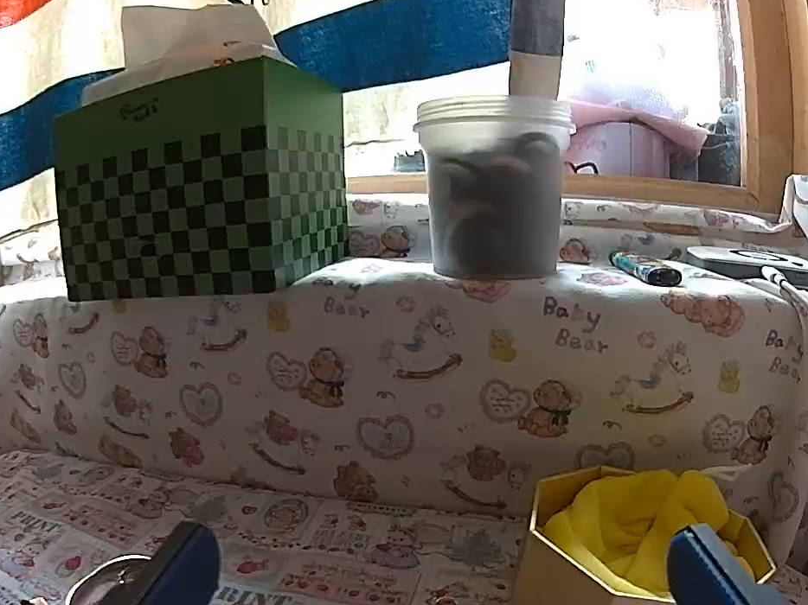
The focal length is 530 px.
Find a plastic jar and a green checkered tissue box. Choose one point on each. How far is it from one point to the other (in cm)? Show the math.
Plastic jar: at (494, 150), depth ≈ 26.9 cm
Green checkered tissue box: at (201, 181), depth ≈ 25.7 cm
Gap in the image plane ≈ 16.2 cm
Depth gap = 26.9 − 25.7 = 1.2 cm
Distance = √(gap in the image plane² + depth gap²) = √(16.2² + 1.2²) = 16.2 cm
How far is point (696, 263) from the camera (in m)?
0.31
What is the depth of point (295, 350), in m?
0.31
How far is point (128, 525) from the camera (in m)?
0.29
